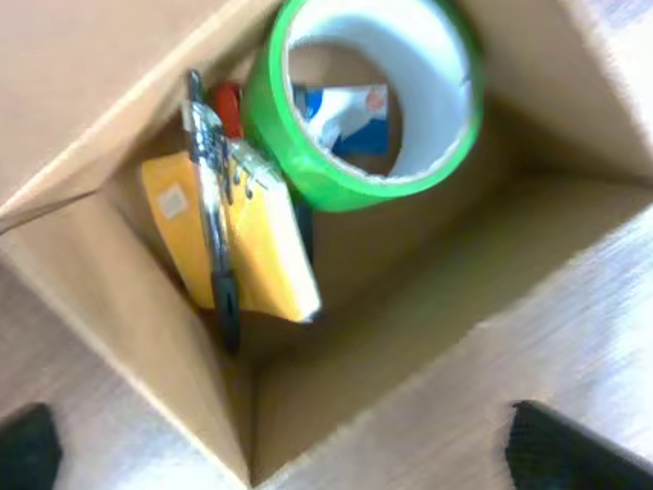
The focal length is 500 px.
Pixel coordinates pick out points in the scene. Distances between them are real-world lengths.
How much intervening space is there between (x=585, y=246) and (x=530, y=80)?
0.234ft

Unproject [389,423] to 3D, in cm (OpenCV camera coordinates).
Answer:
(3.8, 10.8, 30.1)

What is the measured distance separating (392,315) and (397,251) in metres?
0.05

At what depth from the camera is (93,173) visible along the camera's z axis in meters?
0.20

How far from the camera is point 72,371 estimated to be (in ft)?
0.90

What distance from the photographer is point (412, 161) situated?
0.23m

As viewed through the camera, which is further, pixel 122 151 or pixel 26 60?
pixel 122 151

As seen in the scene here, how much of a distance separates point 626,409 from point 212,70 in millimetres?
310

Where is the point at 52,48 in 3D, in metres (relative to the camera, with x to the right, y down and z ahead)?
(-0.086, -0.062, 0.150)

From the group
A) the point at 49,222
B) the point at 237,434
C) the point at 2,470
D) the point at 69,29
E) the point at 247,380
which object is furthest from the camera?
the point at 247,380

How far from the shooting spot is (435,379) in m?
0.30

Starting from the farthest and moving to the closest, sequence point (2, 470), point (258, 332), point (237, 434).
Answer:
point (258, 332) → point (237, 434) → point (2, 470)

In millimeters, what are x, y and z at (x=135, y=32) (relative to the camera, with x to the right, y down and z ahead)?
(-58, -65, 147)

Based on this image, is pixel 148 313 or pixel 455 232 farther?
pixel 455 232

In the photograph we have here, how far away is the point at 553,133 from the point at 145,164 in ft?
0.60

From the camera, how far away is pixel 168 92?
0.18 metres

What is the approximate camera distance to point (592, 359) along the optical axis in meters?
0.30

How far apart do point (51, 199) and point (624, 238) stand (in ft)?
0.95

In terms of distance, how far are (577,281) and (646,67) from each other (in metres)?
0.12

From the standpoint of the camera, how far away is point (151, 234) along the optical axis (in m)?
0.26

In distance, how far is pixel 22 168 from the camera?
0.498 ft

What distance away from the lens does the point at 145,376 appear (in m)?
0.18

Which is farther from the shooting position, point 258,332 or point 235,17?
point 258,332
